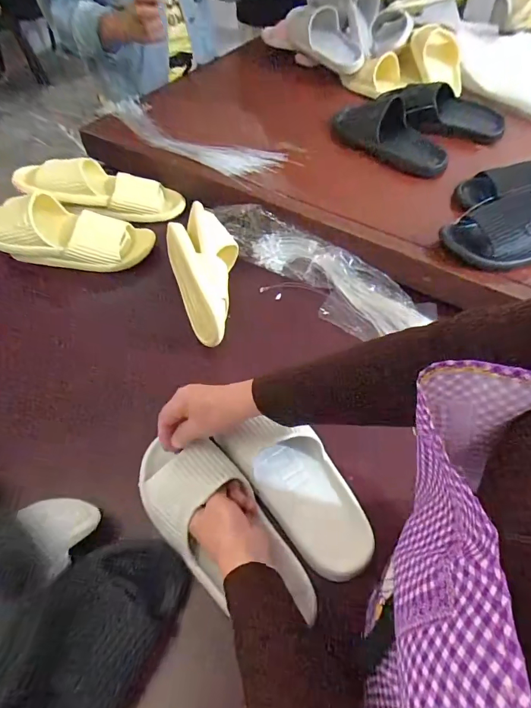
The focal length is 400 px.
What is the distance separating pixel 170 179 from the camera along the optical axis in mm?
846

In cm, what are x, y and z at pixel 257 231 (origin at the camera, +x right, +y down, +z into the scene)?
(-1.5, -22.4, 72.8)

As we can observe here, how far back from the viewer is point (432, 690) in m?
0.170

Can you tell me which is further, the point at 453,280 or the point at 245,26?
the point at 245,26

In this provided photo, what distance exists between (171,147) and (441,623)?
0.879m

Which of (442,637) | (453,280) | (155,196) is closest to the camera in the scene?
(442,637)

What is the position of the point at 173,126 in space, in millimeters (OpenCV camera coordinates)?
(-257, -637, 1120)

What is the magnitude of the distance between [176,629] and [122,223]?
0.641m

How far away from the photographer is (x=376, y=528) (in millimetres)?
474

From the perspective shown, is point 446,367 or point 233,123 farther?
point 233,123

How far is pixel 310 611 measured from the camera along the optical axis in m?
0.393

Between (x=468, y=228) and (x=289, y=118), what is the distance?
611 millimetres

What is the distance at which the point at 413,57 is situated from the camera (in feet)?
3.314

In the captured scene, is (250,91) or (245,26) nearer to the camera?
(250,91)

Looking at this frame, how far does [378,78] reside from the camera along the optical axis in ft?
3.308

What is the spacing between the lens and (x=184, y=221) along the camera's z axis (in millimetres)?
797

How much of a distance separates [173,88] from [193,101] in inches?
2.40

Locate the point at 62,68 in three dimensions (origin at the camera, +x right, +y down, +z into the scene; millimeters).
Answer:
(-1125, -1587, 2216)

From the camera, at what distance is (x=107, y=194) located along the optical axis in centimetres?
77.0

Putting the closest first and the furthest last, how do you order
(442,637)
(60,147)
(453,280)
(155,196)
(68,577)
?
(442,637)
(68,577)
(453,280)
(155,196)
(60,147)

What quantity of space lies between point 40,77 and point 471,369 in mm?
2843

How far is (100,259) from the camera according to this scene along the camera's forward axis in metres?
0.702

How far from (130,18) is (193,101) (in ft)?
0.883
